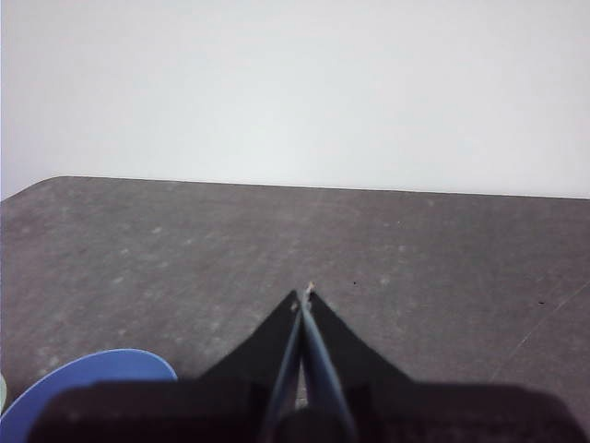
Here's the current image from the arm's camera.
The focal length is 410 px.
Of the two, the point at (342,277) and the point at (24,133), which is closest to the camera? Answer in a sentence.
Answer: It looks like the point at (342,277) is nearer.
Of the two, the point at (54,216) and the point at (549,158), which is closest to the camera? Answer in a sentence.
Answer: It looks like the point at (549,158) is nearer.
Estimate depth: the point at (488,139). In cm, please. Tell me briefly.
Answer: Somewhere near 70.6 centimetres.
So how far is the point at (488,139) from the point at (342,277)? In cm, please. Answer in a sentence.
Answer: I'd say 36.0 centimetres.
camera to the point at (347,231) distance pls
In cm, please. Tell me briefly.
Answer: Around 67.8 centimetres.
